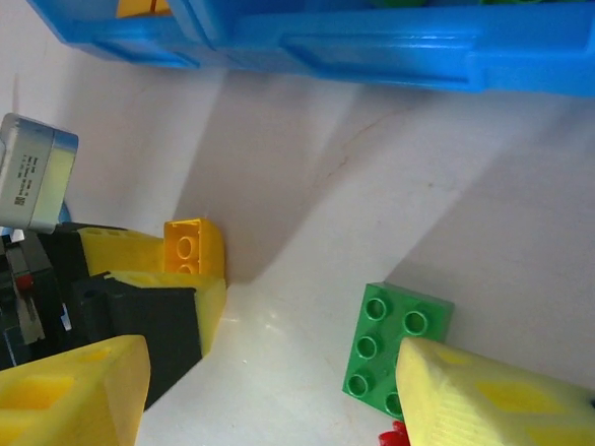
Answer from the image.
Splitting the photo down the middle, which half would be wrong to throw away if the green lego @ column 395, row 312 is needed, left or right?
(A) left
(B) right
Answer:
B
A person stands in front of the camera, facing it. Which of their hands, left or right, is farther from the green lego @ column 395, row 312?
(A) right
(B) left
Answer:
A
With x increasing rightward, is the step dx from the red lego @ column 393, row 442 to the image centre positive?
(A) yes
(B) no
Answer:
B
